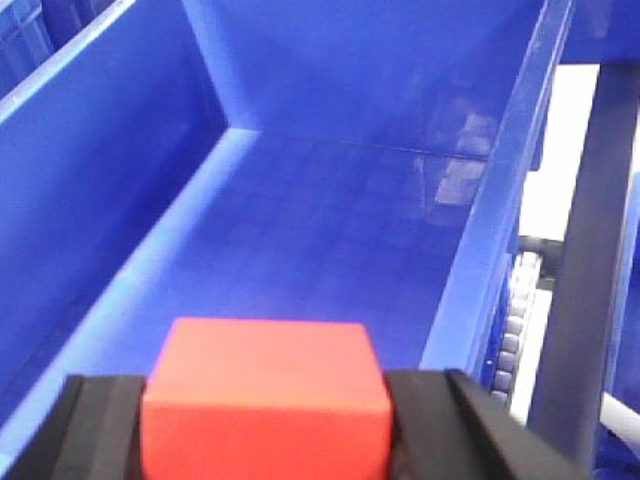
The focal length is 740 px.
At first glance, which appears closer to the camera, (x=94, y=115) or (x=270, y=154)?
(x=94, y=115)

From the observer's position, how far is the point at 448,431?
98 mm

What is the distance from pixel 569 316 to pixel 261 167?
30.6 centimetres

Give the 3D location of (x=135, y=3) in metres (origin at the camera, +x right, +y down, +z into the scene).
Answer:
(-0.153, -0.197, 0.599)

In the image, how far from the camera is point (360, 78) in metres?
0.642

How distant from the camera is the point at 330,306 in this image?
54.9 cm

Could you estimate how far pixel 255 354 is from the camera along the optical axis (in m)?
0.113

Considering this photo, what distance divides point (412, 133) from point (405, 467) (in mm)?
584

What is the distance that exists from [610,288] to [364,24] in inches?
10.91

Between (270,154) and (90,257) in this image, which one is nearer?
(90,257)

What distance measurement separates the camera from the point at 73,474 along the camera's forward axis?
0.278ft

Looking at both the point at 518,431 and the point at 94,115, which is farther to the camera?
the point at 94,115

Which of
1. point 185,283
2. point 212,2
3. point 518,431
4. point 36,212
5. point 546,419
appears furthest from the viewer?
point 212,2

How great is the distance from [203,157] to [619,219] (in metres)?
0.366

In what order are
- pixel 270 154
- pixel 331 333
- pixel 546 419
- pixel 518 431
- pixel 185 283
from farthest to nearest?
pixel 270 154
pixel 185 283
pixel 546 419
pixel 331 333
pixel 518 431

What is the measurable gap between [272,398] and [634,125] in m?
0.622

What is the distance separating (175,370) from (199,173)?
23.52 inches

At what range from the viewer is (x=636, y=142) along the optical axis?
0.633 metres

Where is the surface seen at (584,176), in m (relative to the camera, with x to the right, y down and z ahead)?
(0.208, -0.051, 0.606)

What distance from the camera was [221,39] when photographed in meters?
0.666

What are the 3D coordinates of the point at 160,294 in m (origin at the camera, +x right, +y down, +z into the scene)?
(-0.127, 0.043, 0.579)

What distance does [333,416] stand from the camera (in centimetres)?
9.8

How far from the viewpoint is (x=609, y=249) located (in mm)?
545
